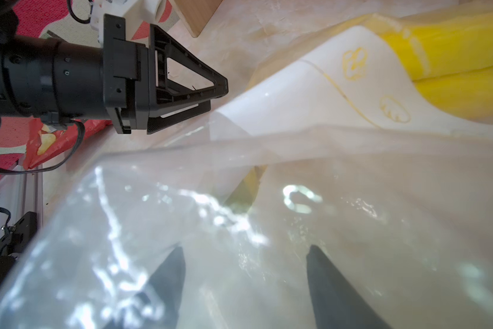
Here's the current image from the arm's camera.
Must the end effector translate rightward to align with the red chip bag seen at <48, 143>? No
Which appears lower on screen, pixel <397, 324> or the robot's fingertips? Pixel <397, 324>
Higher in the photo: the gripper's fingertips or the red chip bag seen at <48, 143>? The red chip bag seen at <48, 143>
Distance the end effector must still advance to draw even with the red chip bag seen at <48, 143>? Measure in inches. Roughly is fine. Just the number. 10
